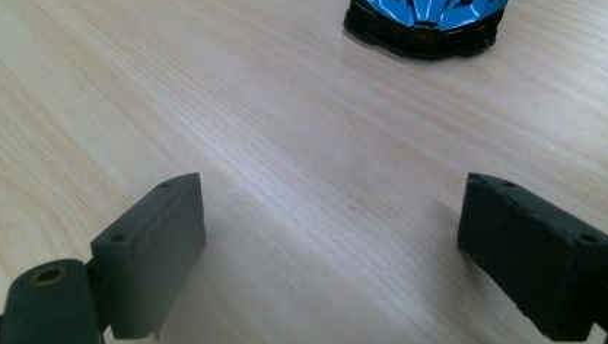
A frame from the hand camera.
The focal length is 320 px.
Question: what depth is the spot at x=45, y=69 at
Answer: 139 mm.

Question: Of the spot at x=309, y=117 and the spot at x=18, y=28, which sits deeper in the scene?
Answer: The spot at x=18, y=28.

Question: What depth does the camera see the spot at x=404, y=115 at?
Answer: 126 mm.

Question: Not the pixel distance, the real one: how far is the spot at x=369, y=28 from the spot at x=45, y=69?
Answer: 145 mm.

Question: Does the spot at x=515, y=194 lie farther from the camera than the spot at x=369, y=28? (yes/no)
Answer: No.

